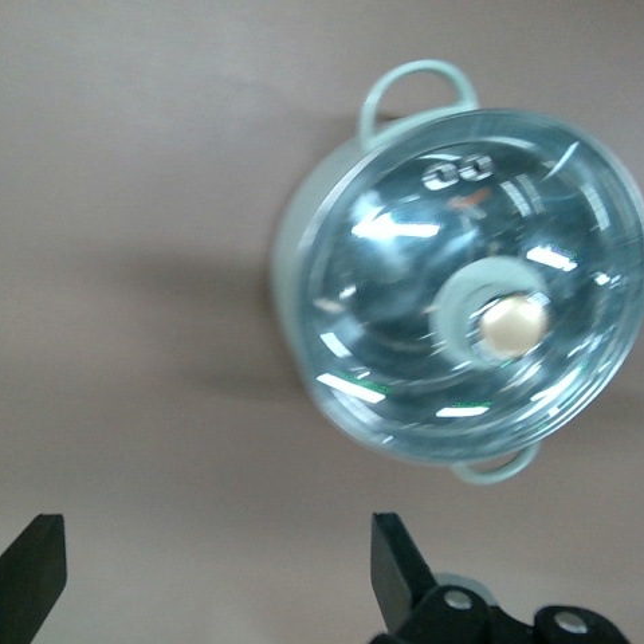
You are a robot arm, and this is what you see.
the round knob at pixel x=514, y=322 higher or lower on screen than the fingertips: higher
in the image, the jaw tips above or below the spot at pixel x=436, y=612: above
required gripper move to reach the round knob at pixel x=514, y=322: right: 15.6 cm, up: 5.4 cm, forward: 13.0 cm
